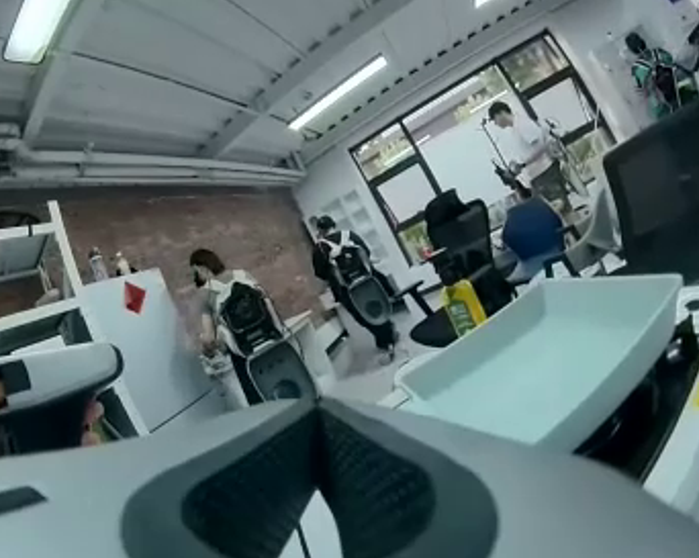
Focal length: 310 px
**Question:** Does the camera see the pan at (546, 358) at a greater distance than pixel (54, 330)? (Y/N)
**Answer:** N

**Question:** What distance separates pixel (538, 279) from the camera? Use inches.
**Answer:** 60.7 inches

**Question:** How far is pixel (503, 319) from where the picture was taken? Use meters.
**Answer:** 0.300 meters

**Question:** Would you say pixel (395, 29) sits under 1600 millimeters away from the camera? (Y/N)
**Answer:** N

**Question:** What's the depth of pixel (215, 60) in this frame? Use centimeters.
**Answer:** 190.8 centimeters

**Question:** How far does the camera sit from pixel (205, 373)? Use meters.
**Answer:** 1.704 meters

